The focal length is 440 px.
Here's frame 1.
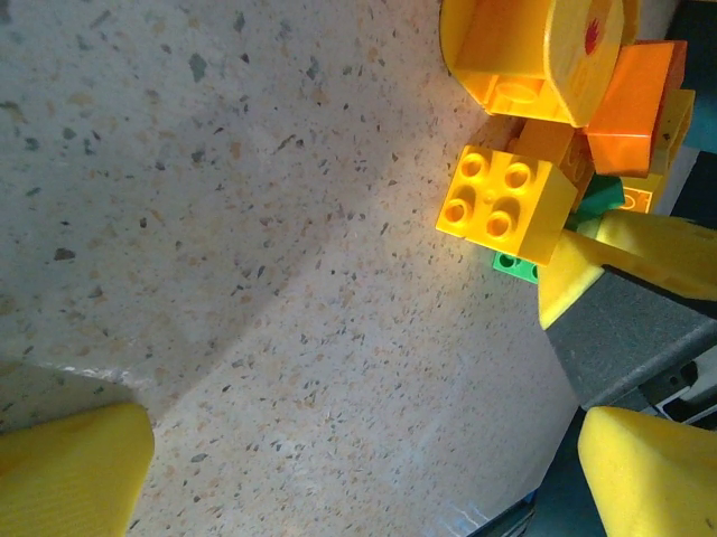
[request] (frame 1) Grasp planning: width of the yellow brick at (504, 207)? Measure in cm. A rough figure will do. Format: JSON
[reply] {"value_cm": 3}
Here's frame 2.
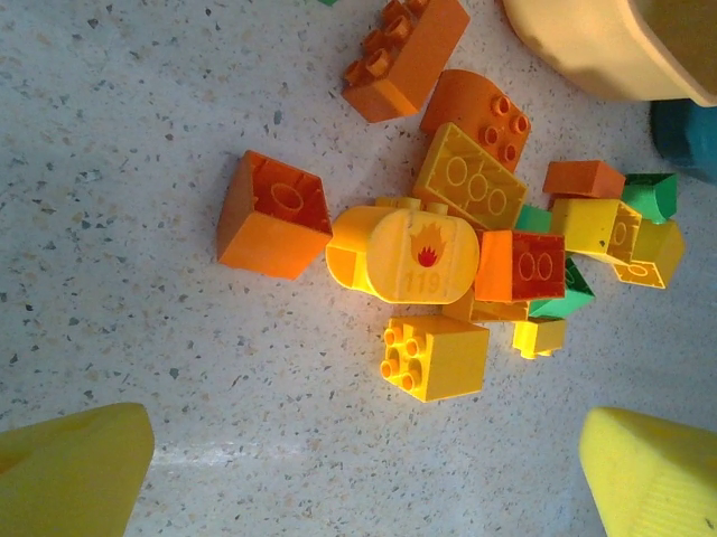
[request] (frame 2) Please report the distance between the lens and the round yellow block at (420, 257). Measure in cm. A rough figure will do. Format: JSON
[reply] {"value_cm": 18}
